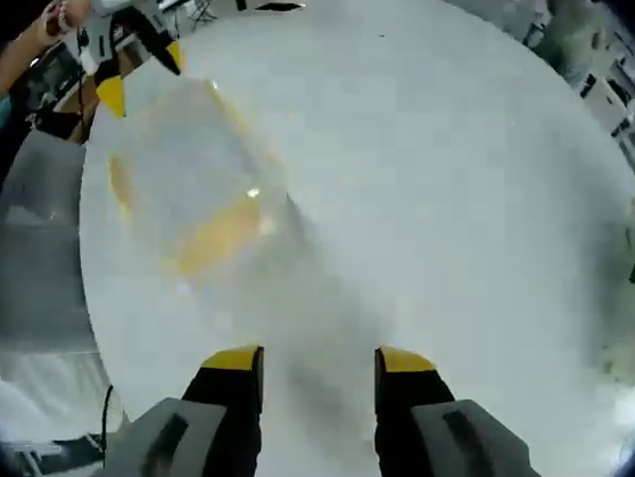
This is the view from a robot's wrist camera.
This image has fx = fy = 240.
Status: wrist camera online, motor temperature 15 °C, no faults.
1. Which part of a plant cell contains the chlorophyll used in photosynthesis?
Chlorophyll is contained in the chloroplasts.
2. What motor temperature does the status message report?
The reported motor temperature is 15 °C.
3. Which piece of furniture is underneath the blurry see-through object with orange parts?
Table
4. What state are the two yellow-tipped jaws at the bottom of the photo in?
Open, with a gap between them
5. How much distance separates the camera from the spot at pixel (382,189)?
200 mm.
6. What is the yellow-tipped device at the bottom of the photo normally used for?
It is normally used for gripping and picking up objects.
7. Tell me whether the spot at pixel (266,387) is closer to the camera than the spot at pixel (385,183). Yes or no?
Yes.
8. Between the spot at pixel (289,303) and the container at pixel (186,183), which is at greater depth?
The container at pixel (186,183).
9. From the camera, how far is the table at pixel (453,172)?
202 mm.
